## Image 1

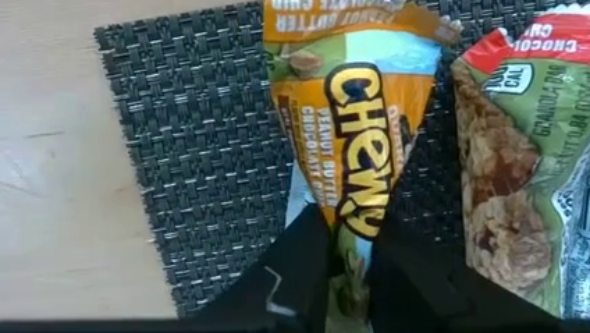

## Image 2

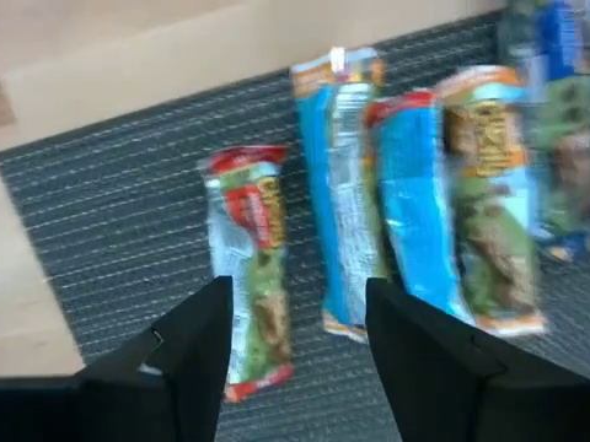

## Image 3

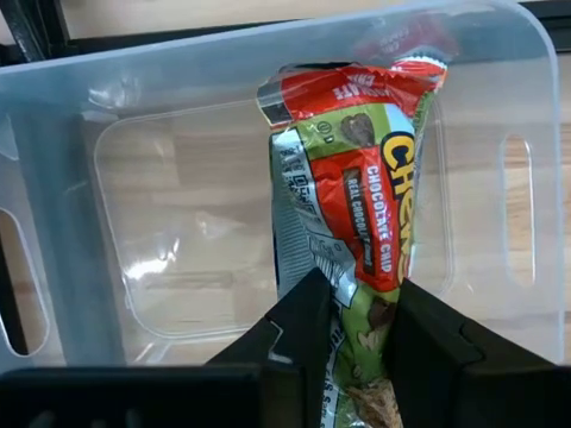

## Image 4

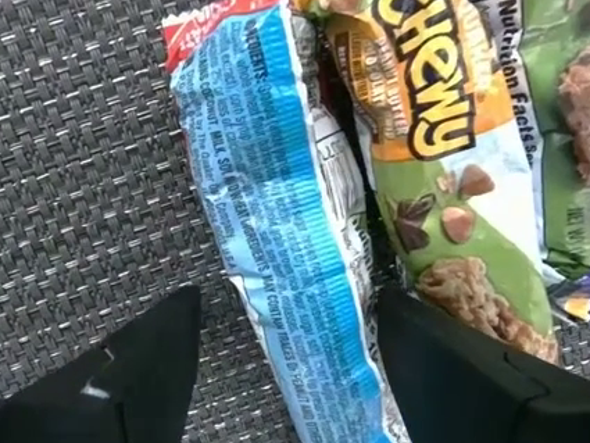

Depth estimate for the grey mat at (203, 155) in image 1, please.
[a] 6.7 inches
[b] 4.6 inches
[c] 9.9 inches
b

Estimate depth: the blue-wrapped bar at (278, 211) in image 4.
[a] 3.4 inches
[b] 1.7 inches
a

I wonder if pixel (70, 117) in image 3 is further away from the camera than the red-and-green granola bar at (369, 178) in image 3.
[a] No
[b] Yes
b

